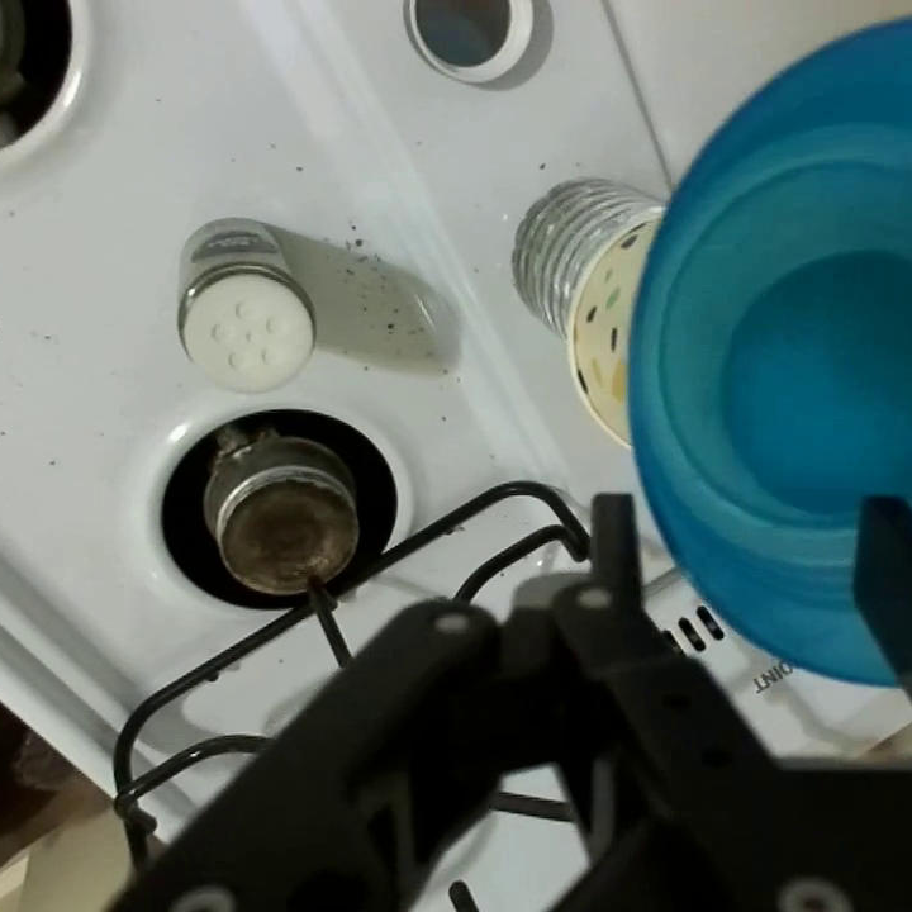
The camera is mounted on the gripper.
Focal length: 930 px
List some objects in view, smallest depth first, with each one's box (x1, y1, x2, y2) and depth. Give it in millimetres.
1. salt shaker: [179, 218, 315, 394]; 291 mm
2. clear jar: [512, 179, 664, 338]; 335 mm

